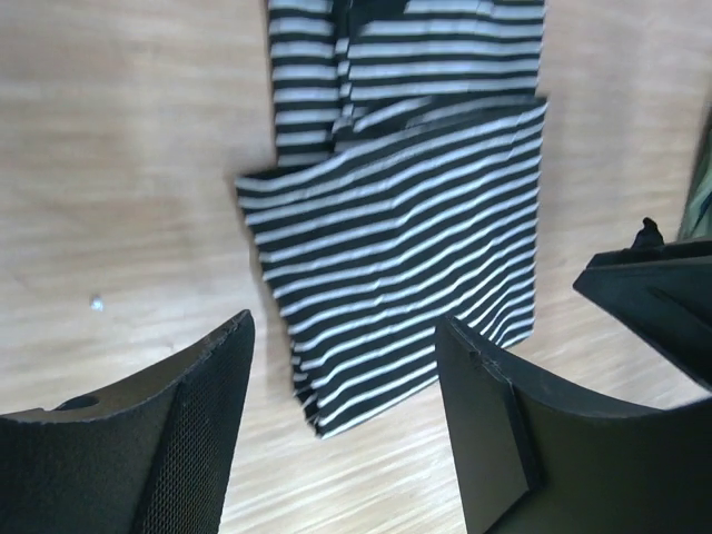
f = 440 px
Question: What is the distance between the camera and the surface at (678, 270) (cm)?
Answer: Depth: 21.2 cm.

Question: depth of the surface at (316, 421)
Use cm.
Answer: Looks like 21.9 cm.

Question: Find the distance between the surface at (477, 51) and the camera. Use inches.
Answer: Approximately 9.3 in.

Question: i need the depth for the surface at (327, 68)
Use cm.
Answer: 20.1 cm from the camera.

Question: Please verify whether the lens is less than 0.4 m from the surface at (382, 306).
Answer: yes

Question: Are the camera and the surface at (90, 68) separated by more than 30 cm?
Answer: no

